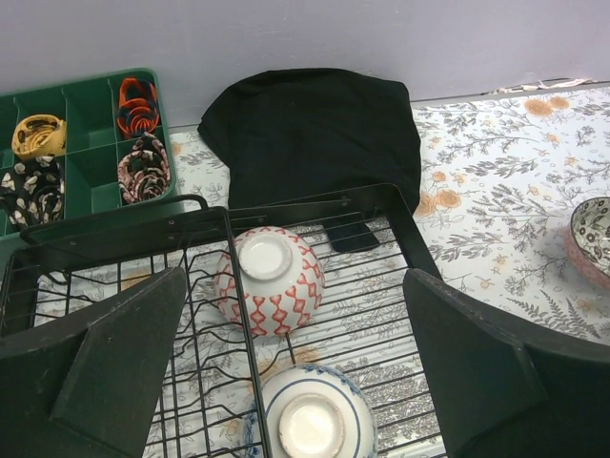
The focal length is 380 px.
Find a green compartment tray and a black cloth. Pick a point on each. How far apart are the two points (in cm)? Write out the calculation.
Green compartment tray: pixel (86, 124), depth: about 52.9 cm
Black cloth: pixel (314, 124), depth: about 50.0 cm
Gap in the image plane: about 32.4 cm
Depth gap = 52.9 - 50.0 = 2.9 cm
Distance = sqrt(gap in the image plane^2 + depth gap^2) = sqrt(32.4^2 + 2.9^2) = 32.5 cm
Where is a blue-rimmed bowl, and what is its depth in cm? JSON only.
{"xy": [310, 415], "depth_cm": 28.0}
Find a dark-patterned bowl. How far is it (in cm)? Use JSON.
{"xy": [593, 239], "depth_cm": 44.2}
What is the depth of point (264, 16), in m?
0.47
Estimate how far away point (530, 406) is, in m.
0.07
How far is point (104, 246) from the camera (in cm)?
37.8
